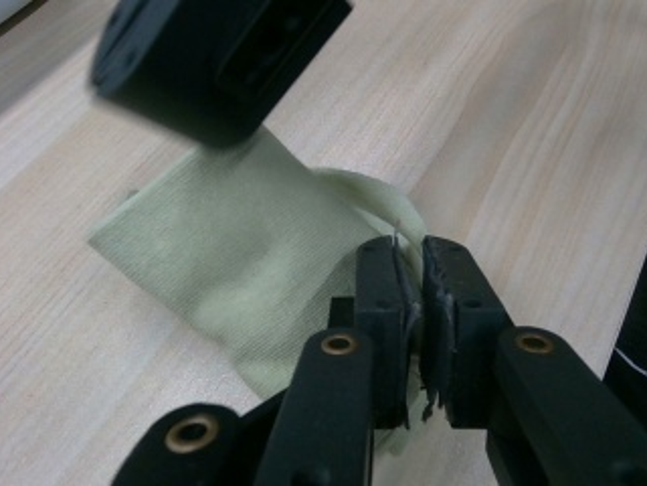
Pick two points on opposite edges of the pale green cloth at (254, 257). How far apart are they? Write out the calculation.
Real span ≈ 5.5 cm
Opposite edges: (189, 323), (342, 170)
Span in the image = √((342 - 189)² + (323 - 170)²) = 216 px
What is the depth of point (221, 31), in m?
0.066
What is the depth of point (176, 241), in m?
0.092
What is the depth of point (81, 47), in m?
0.172
